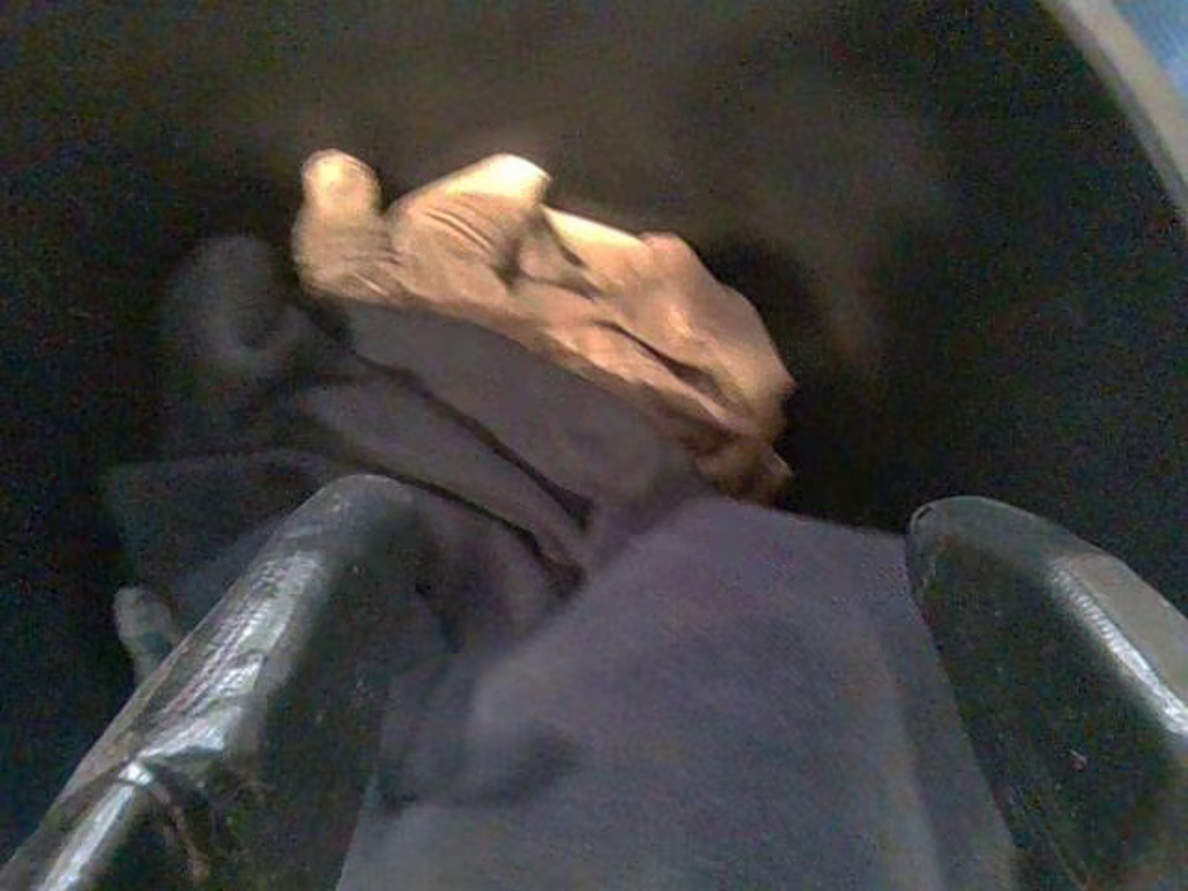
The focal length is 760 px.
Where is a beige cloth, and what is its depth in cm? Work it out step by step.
Pixel: (620, 307)
Endpoints: (302, 171), (781, 400)
Span in pixels = sqrt((781 - 302)^2 + (400 - 171)^2) = 531 px
True span: about 19.8 cm
Distance = focal length * true span / span in pixels = 760 * 19.8 / 531 = 28.3 cm
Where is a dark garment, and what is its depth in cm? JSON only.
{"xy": [671, 685], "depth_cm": 10.7}
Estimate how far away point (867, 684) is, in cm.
10.0
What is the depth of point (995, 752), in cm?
8.0
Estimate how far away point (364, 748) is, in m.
0.076
